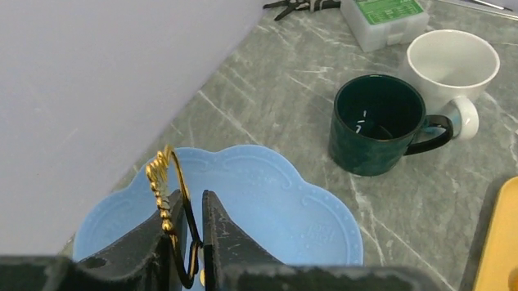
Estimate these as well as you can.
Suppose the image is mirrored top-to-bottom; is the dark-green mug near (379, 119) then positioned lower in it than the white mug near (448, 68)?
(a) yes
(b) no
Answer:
(b)
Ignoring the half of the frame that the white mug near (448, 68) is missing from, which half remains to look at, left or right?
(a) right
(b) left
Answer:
(a)
